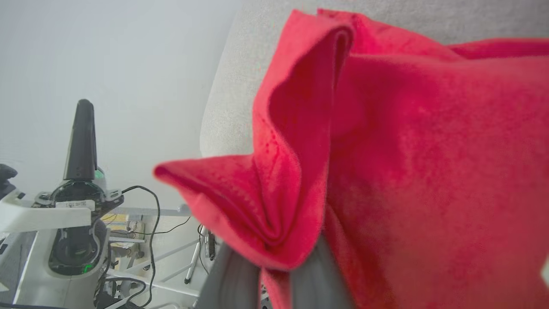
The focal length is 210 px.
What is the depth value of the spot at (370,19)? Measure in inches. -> 6.1
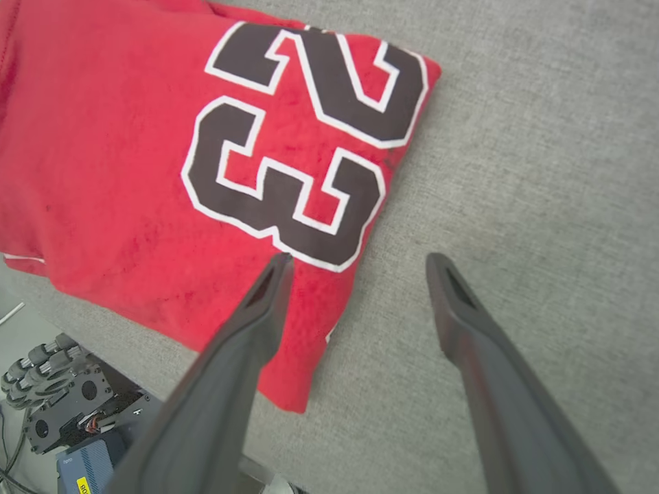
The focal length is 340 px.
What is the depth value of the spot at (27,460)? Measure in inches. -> 29.8
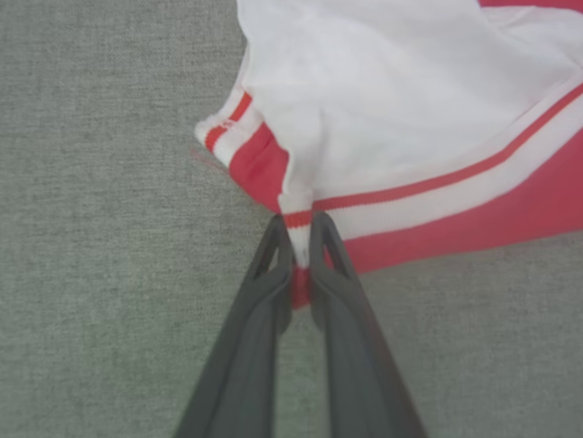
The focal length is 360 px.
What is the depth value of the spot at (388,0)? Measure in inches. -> 5.2
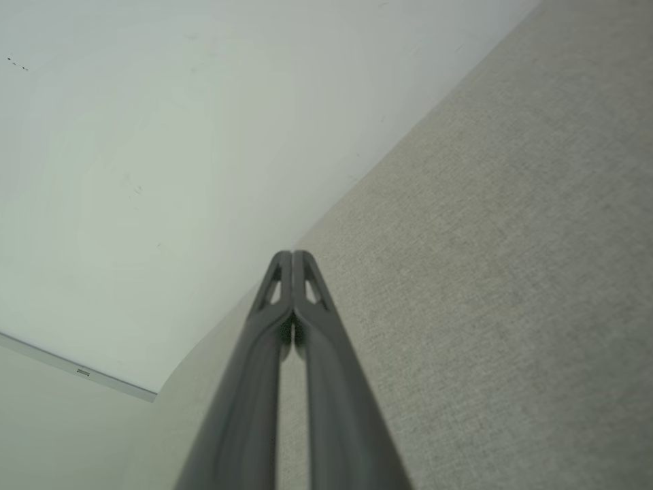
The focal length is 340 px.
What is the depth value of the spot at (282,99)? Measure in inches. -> 20.6
